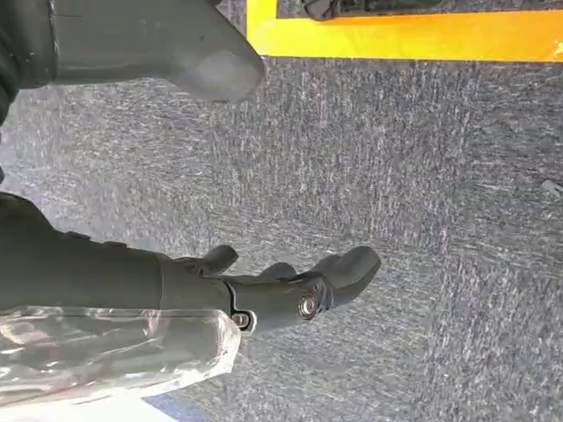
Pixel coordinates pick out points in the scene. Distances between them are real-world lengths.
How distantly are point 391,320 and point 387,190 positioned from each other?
261 mm

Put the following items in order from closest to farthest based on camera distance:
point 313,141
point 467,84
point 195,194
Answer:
point 467,84 → point 313,141 → point 195,194

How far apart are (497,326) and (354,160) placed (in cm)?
36.8

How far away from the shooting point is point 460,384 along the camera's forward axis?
708 millimetres

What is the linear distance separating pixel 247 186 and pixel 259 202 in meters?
0.041

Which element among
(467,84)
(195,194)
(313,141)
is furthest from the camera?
(195,194)

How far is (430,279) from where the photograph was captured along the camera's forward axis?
66.9 cm

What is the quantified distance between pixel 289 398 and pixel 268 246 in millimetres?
415

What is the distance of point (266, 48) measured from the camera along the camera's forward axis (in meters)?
0.684

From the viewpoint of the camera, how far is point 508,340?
0.639 metres

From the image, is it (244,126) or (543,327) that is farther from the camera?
(244,126)

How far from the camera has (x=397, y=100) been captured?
60.2cm

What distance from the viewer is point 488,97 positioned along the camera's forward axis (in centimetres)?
54.1

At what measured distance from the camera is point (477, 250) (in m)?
0.616

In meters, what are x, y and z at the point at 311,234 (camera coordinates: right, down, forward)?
(0.060, 0.046, 0.760)

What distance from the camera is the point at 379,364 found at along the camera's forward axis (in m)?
0.781

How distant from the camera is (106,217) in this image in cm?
107.9

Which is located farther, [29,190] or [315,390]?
[29,190]

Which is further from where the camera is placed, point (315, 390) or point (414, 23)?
point (315, 390)

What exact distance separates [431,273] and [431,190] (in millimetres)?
151

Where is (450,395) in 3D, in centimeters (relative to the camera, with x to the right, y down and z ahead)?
(32.3, 35.2, 72.5)

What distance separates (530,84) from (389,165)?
0.220m

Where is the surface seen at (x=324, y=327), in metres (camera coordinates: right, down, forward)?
(0.092, 0.252, 0.821)
